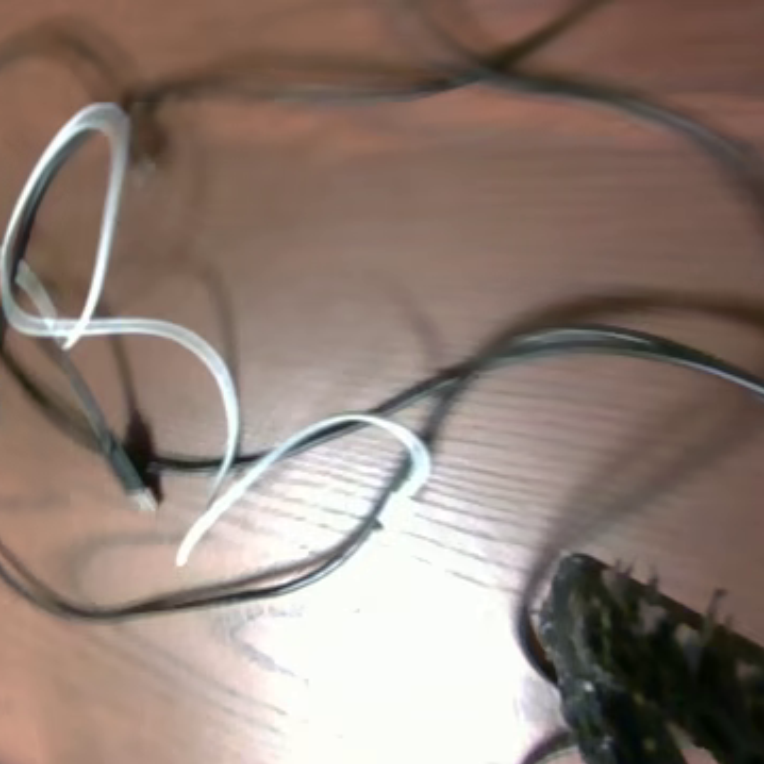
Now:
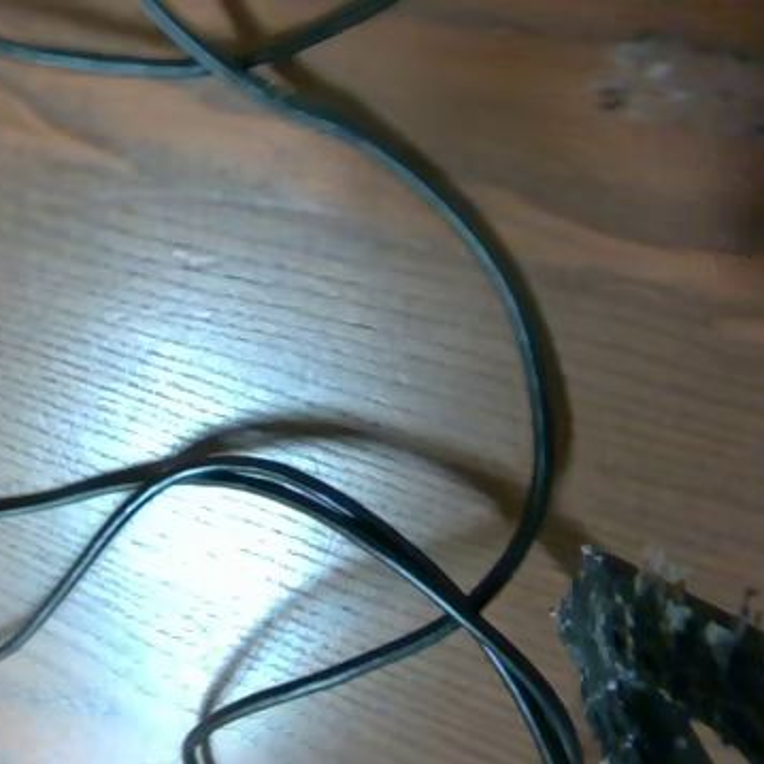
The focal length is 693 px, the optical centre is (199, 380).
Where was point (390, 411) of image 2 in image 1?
[661, 278]
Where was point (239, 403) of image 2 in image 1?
[528, 299]
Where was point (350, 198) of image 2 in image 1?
[602, 128]
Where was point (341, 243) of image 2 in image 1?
[599, 160]
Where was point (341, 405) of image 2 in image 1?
[617, 281]
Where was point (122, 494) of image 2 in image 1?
[436, 399]
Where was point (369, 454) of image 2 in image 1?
[647, 317]
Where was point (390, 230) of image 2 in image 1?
[637, 142]
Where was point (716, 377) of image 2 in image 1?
out of view
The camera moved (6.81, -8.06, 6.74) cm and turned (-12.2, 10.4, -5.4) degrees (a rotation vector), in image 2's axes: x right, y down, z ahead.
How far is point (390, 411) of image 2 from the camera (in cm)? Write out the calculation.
Same point in image 1: (661, 278)
Lens distortion: small
With the camera's turn undone = (661, 278) rotated by (12.2, -10.4, 5.4) degrees = (527, 175)
Disparity in y = 175 − 411 = -236 px
Pixels from centre = 175 − 380 = -205 px
Depth = (focal length × move down − pixels from centre × move ahead) / disparity = (693 × (-8.06) − (-205) × 6.74) / (-236) = (-5585.58 − (-1381.7)) / (-236) = -4203.88 / (-236) = 17.8 cm
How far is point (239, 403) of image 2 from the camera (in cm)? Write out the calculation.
Same point in image 1: (528, 299)
Lens distortion: small
With the camera's turn undone = (528, 299) rotated by (12.2, -10.4, 5.4) degrees = (407, 180)
Disparity in y = 180 − 403 = -223 px
Pixels from centre = 180 − 380 = -200 px
Depth = (focal length × move down − pixels from centre × move ahead) / disparity = (693 × (-8.06) − (-200) × 6.74) / (-223) = (-5585.58 − (-1348)) / (-223) = -4237.58 / (-223) = 19.0 cm
